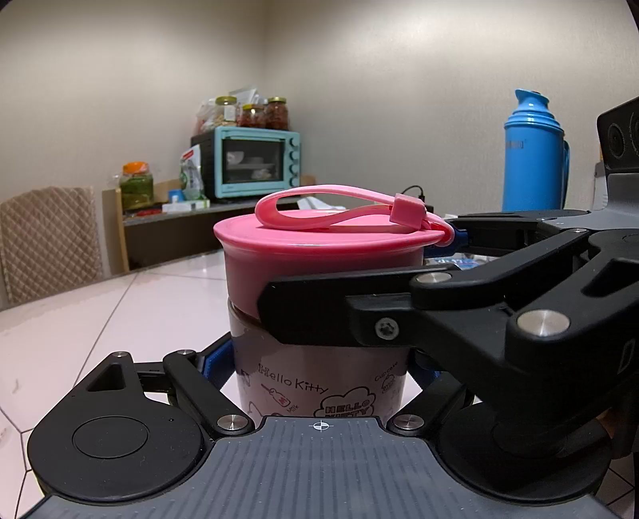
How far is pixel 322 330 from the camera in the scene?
8.0cm

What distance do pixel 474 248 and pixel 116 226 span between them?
3.192ft

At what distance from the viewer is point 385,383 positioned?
10.0 centimetres

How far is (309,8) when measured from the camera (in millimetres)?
1115

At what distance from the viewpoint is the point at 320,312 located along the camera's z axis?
0.256 ft

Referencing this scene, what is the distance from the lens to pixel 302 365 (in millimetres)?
94

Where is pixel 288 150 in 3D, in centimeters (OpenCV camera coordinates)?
(-14.4, -50.8, 128.3)

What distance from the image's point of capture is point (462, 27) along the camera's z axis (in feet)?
2.450

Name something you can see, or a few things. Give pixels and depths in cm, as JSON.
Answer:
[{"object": "Hello Kitty bottle", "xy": [316, 383], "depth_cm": 9.5}, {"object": "white tiled table", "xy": [100, 304], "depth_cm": 34.4}, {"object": "blue thermos", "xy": [533, 154], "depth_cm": 38.2}]

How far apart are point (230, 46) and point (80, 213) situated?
1105 millimetres

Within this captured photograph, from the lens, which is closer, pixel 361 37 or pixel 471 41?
pixel 471 41

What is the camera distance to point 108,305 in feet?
1.119

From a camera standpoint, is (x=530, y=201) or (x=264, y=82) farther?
(x=264, y=82)

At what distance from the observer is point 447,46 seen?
0.812 m

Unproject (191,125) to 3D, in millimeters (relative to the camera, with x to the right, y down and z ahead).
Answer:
(-600, -641, 1197)

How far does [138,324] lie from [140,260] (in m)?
0.909

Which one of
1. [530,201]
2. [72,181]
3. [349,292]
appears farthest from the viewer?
[72,181]

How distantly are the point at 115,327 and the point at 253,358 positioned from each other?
286 mm
